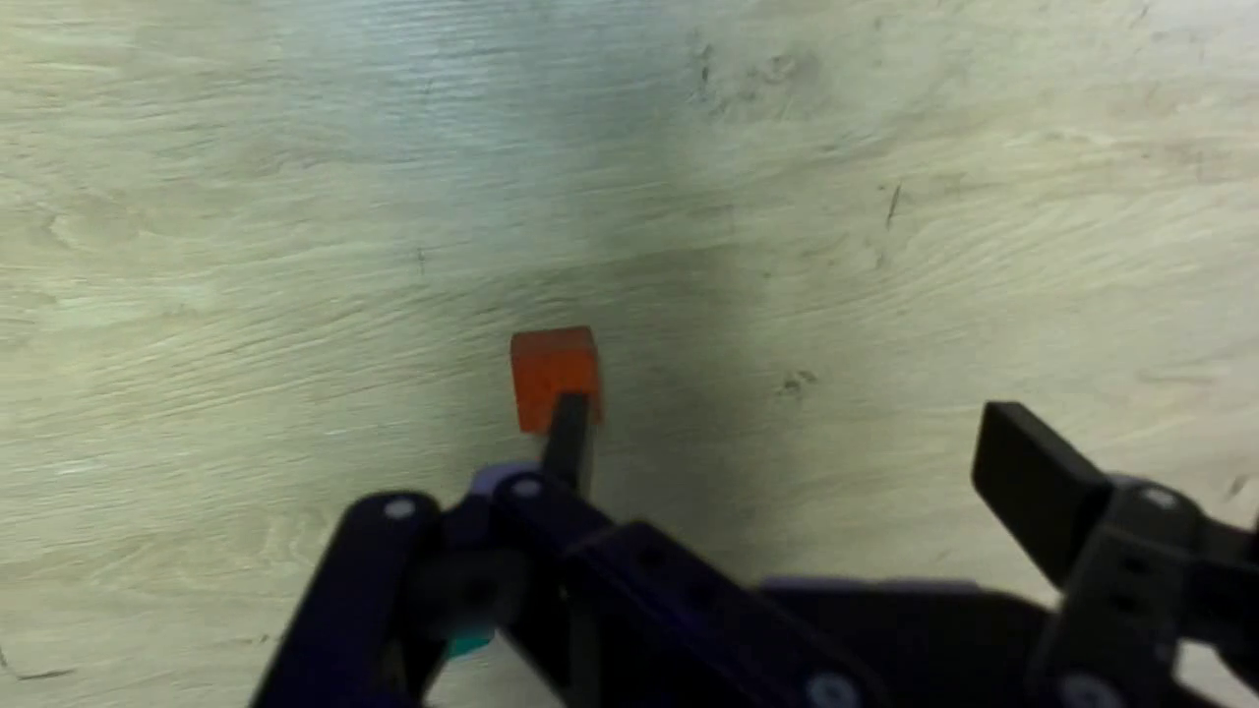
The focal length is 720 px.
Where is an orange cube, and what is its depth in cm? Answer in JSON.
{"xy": [553, 352], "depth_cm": 32.2}
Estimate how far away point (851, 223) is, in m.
0.370
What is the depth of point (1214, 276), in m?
0.409
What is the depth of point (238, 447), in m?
0.349
